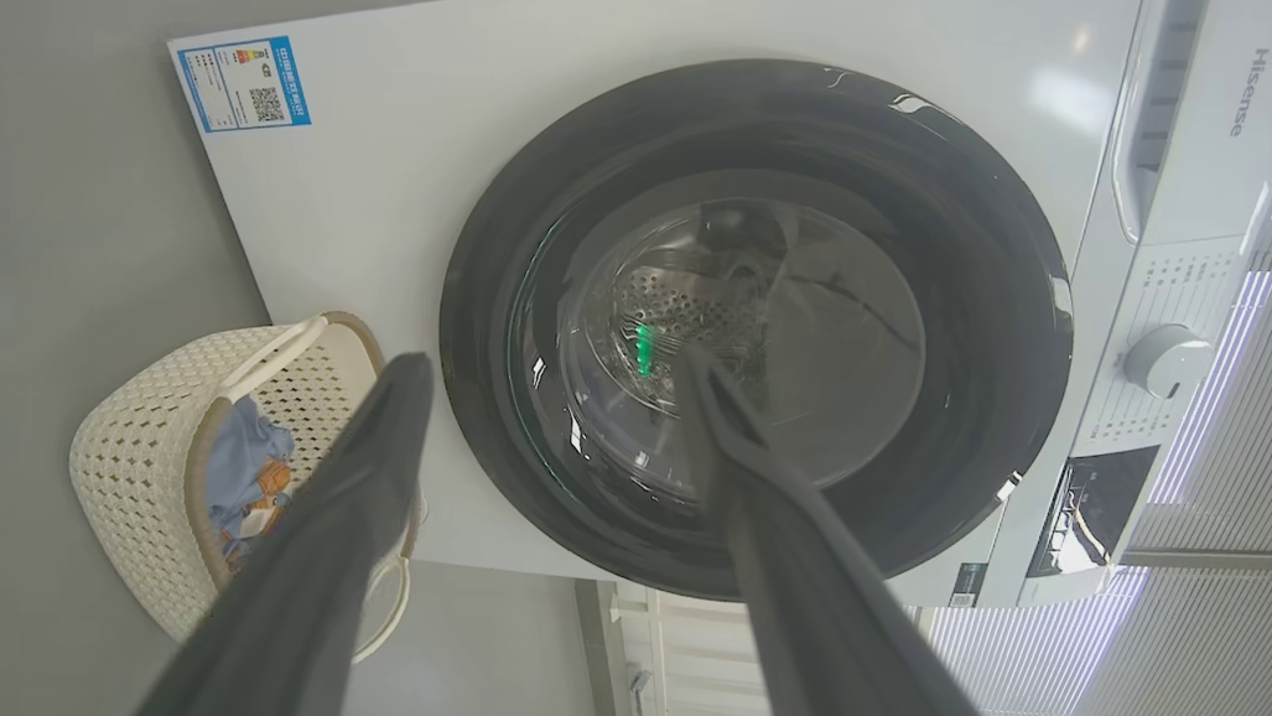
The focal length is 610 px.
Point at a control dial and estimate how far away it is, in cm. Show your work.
Position in the image: (1163, 361)
Endpoints: (1137, 340), (1198, 383)
Span in pixels = sqrt((1198 - 1137)^2 + (383 - 340)^2) = 75 px
Actual span ≈ 5.7 cm
Depth = focal length * actual span / span in pixels = 610 * 5.7 / 75 = 46.4 cm
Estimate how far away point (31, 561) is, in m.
0.405
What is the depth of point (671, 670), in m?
2.177
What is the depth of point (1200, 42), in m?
0.360
